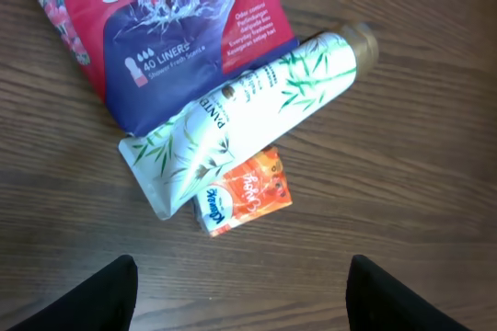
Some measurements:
Reaching the Pantene tube means the fingers travel 0 inches to the left, 0 inches up and 5 inches forward.
